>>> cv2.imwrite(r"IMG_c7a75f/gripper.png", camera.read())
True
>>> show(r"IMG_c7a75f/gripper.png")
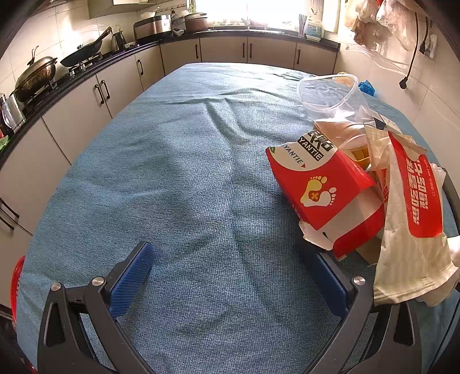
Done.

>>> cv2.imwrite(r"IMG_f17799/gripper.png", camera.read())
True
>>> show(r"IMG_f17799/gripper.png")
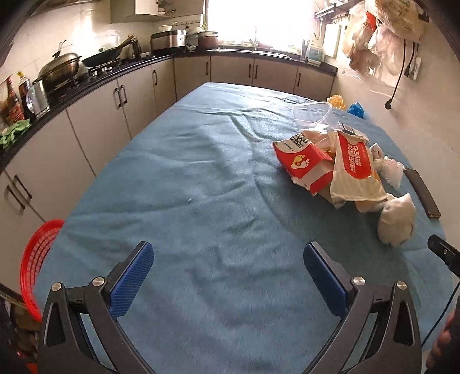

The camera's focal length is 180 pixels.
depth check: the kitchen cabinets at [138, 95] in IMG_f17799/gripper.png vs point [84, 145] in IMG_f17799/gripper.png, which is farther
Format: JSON {"answer": "kitchen cabinets at [138, 95] in IMG_f17799/gripper.png"}
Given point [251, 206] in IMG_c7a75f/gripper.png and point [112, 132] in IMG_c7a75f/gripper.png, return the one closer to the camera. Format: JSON {"answer": "point [251, 206] in IMG_c7a75f/gripper.png"}
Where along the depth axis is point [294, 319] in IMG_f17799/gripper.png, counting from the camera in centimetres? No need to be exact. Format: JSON {"answer_cm": 11}
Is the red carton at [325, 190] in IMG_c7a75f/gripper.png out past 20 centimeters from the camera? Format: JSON {"answer": false}
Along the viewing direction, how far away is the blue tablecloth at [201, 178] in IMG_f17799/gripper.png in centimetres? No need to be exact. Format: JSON {"answer_cm": 22}
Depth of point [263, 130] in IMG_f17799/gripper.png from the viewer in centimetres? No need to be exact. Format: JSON {"answer_cm": 31}
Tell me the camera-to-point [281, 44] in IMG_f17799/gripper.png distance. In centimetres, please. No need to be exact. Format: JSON {"answer_cm": 134}
